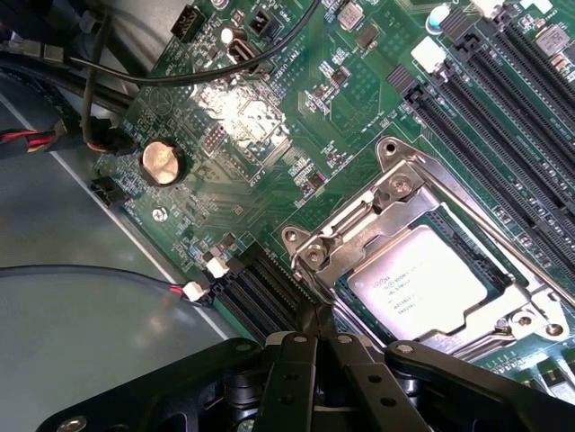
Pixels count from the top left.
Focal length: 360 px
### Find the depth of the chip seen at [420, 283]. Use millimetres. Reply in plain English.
Roughly 140mm.

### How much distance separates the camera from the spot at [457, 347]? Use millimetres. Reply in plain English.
Maybe 145mm.

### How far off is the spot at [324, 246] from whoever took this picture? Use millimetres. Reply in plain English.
Estimated at 152mm.

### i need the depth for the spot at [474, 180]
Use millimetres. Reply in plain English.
It's roughly 128mm from the lens.

